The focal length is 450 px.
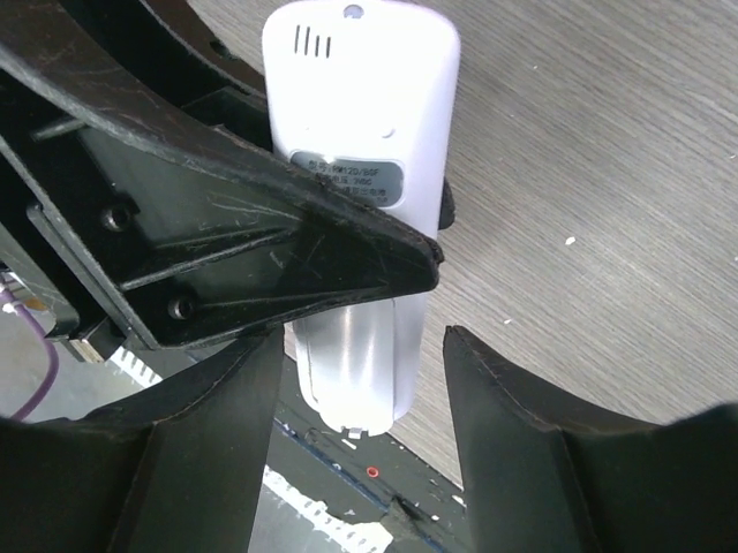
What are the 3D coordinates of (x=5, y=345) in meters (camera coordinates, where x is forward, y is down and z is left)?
(0.450, 0.069, 0.368)

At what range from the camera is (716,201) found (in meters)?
0.23

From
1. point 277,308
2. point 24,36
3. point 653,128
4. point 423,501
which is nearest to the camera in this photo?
point 24,36

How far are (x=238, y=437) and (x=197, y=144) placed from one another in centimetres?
6.5

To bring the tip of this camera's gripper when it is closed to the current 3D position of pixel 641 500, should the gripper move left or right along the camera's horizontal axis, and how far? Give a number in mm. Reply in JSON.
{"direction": "right", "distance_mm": 31}

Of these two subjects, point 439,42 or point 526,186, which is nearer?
point 439,42

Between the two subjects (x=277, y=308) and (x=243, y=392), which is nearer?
(x=243, y=392)

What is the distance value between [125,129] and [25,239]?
0.142 feet

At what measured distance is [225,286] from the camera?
124mm

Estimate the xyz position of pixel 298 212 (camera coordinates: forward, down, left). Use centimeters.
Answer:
(10.6, -1.5, 1.7)

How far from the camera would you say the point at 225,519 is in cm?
9.1

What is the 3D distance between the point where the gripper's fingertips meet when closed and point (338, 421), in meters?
0.04

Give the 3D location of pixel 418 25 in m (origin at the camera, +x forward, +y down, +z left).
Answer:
(0.093, -0.052, -0.010)

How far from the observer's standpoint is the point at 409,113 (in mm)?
99

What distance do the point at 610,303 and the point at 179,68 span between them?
0.808 feet

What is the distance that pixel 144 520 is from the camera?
0.06 meters

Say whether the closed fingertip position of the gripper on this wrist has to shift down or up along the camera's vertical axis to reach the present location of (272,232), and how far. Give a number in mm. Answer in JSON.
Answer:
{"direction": "up", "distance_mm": 29}

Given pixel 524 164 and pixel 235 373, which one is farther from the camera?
pixel 524 164

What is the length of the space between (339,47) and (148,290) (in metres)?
0.08

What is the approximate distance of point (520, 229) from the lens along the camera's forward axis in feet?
0.86

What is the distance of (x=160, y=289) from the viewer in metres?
0.12

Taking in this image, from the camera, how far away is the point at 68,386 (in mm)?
438

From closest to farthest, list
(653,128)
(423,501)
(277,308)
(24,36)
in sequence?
(24,36)
(277,308)
(653,128)
(423,501)

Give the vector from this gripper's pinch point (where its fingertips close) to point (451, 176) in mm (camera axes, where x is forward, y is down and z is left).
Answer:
(115, -76, -50)

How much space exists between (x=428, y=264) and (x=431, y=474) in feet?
0.91

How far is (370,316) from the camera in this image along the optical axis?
131 mm

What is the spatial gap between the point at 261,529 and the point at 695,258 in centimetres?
41.1
